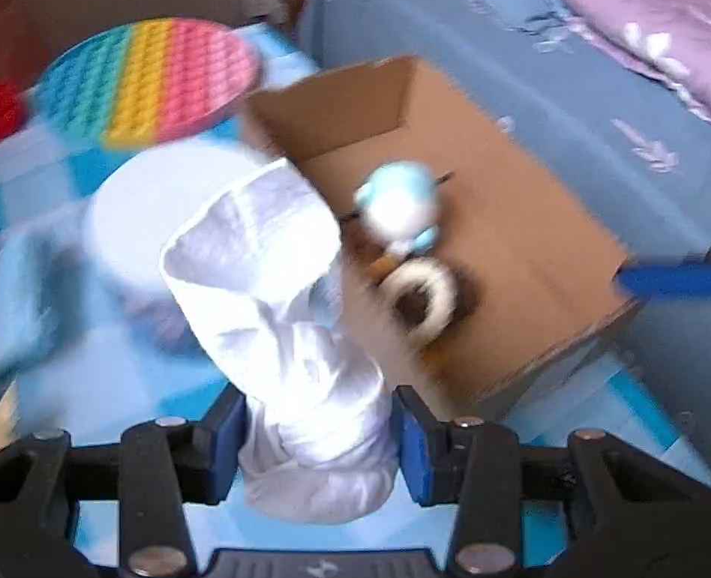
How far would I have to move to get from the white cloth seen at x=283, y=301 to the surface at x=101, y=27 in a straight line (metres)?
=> Around 1.189 m.
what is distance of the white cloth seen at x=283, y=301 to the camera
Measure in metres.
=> Approximately 0.108 m.
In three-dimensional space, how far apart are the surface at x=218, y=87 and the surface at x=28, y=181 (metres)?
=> Looks like 0.174 m.
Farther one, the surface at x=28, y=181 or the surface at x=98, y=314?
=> It would be the surface at x=28, y=181.
